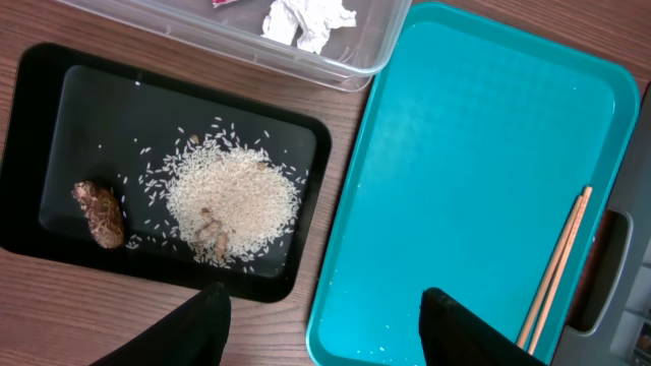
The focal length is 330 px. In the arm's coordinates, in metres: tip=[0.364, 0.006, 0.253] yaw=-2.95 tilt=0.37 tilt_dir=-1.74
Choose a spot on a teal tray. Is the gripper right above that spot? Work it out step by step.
Teal tray: pixel (498, 123)
Spot straight below the gripper: (293, 188)
Error right in the picture ≈ 0.230 m
Error up in the picture ≈ 0.074 m
Picture right, in the arm's axes = (cos(yaw), sin(yaw)) = (cos(-2.95), sin(-2.95)) = (-0.982, -0.190)
Picture up, in the arm's axes = (-sin(yaw), cos(yaw)) = (0.190, -0.982)
Move = error right × picture right + error up × picture up = 0.230 × (-0.982, -0.190) + 0.074 × (0.190, -0.982) = (-0.212, -0.116) m
Goal = tip + move = (0.364, 0.006) + (-0.212, -0.116) = (0.152, -0.110) m
Distance to move = √((-0.212)² + (-0.116)²) = 0.242 m
Lined up (within 0.02 m)? 0.242 ≥ 0.02, so no
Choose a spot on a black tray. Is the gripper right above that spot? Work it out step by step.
Black tray: pixel (94, 102)
Spot straight below the gripper: (293, 188)
Error right in the picture ≈ -0.189 m
Error up in the picture ≈ 0.085 m
Picture right, in the arm's axes = (cos(yaw), sin(yaw)) = (cos(-2.95), sin(-2.95)) = (-0.982, -0.190)
Picture up, in the arm's axes = (-sin(yaw), cos(yaw)) = (0.190, -0.982)
Move = error right × picture right + error up × picture up = -0.189 × (-0.982, -0.190) + 0.085 × (0.190, -0.982) = (0.202, -0.048) m
Goal = tip + move = (0.364, 0.006) + (0.202, -0.048) = (0.566, -0.042) m
Distance to move = √(0.202² + (-0.048)²) = 0.208 m
Lined up (within 0.02 m)? 0.208 ≥ 0.02, so no
